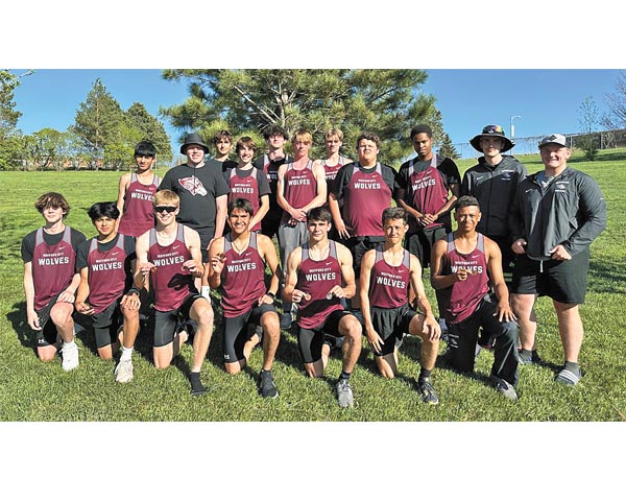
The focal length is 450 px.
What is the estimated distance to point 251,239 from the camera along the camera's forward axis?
4.78m

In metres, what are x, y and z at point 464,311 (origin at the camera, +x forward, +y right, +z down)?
(4.57, 1.53, 0.61)

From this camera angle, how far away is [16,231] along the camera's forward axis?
13.5m

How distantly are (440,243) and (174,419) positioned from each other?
3040mm

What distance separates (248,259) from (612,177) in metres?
24.4

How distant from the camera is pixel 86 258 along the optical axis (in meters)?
5.00

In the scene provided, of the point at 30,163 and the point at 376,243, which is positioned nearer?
the point at 376,243

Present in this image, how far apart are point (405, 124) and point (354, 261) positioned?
26.8 ft

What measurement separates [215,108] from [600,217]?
9.32m

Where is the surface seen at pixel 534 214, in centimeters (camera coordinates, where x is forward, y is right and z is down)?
(459, 225, -36)

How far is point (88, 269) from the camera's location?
5.05m

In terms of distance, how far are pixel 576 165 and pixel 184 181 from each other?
93.7ft

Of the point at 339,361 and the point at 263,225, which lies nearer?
the point at 339,361

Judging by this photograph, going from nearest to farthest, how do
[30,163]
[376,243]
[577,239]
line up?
[577,239] → [376,243] → [30,163]

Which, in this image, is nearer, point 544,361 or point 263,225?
point 544,361

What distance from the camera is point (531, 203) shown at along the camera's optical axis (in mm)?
4617

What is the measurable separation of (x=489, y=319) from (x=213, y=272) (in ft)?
9.07

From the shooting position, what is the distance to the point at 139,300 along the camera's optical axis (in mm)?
4719

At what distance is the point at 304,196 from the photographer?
582 centimetres

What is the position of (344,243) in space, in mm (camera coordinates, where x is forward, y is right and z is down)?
(5621, 394, -84)

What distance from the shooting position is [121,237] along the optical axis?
5.13m

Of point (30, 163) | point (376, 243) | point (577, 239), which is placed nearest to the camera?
point (577, 239)

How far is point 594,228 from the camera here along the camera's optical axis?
4.37 m
